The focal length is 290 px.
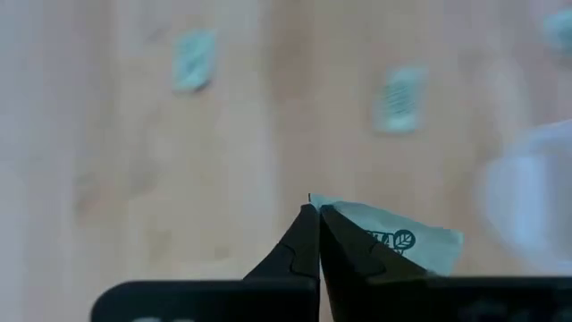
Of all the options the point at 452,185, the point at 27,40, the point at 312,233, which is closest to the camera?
the point at 312,233

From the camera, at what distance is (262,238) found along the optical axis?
24.3 centimetres

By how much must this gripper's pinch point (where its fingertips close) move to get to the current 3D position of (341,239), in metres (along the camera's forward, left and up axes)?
(-0.033, -0.004, -0.001)

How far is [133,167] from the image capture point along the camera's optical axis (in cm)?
25.3

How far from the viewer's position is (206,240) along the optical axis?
245mm

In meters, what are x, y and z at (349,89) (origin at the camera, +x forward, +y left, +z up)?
(0.253, -0.053, 0.065)

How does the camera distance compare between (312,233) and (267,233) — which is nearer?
(312,233)

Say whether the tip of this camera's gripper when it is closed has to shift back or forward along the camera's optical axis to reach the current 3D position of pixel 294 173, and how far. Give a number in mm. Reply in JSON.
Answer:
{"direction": "forward", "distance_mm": 138}

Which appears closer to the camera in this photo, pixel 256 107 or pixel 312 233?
pixel 312 233

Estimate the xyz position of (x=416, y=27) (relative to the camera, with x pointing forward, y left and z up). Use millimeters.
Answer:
(257, -115, 122)

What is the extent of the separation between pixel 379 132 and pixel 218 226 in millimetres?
159

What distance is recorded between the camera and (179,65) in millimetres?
261

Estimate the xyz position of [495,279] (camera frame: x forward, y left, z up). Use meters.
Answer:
(0.035, -0.026, -0.014)

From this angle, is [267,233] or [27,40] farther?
[27,40]

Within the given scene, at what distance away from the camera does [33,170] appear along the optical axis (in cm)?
25.6

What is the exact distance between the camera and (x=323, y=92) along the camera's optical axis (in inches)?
9.99

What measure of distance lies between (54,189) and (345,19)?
301 millimetres

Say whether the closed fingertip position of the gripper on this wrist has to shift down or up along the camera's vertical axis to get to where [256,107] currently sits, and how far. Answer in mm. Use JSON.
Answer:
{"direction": "up", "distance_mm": 68}

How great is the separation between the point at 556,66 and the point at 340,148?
0.658ft

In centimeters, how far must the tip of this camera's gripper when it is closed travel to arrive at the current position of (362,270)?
4.9

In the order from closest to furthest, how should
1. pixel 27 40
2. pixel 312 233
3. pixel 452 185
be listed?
pixel 312 233 → pixel 452 185 → pixel 27 40

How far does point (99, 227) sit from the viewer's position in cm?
24.9

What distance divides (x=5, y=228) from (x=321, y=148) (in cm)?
28.5

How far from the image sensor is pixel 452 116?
247 millimetres

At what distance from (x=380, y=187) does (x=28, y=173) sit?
310 millimetres

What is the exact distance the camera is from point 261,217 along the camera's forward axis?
0.804 ft

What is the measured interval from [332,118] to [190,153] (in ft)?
0.41
